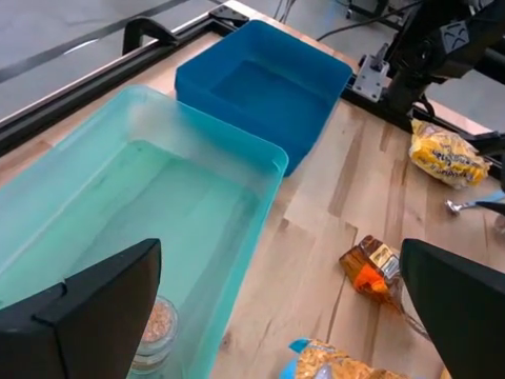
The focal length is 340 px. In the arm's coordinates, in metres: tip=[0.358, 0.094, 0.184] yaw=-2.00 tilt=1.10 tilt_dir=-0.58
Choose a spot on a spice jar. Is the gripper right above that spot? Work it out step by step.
Spice jar: at (157, 342)
Spot straight below the gripper: below the image
Offset right in the image ≈ -0.032 m
Offset up in the image ≈ 0.014 m
Image right, in the arm's axes = (cos(yaw), sin(yaw)) = (cos(-2.00), sin(-2.00)) = (-0.416, -0.909)
Image up, in the arm's axes = (-sin(yaw), cos(yaw)) = (0.909, -0.416)
Move = offset right × image right + offset up × image up = -0.032 × (-0.416, -0.909) + 0.014 × (0.909, -0.416) = (0.026, 0.023) m
New position = tip + move = (0.358, 0.094) + (0.026, 0.023) = (0.384, 0.117) m
Distance to move = √(0.026² + 0.023²) = 0.035 m
Lined up (within 0.02 m)? 0.035 ≥ 0.02, so no
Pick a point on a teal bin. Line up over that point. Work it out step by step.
Teal bin: at (157, 173)
Spot straight below the gripper: below the image
Offset right in the image ≈ -0.064 m
Offset up in the image ≈ 0.208 m
Image right, in the arm's axes = (cos(yaw), sin(yaw)) = (cos(-2.00), sin(-2.00)) = (-0.416, -0.909)
Image up, in the arm's axes = (-sin(yaw), cos(yaw)) = (0.909, -0.416)
Move = offset right × image right + offset up × image up = -0.064 × (-0.416, -0.909) + 0.208 × (0.909, -0.416) = (0.216, -0.028) m
New position = tip + move = (0.358, 0.094) + (0.216, -0.028) = (0.574, 0.066) m
Distance to move = √(0.216² + (-0.028)²) = 0.218 m
Lined up before the move (within 0.02 m)? 0.218 ≥ 0.02, so no
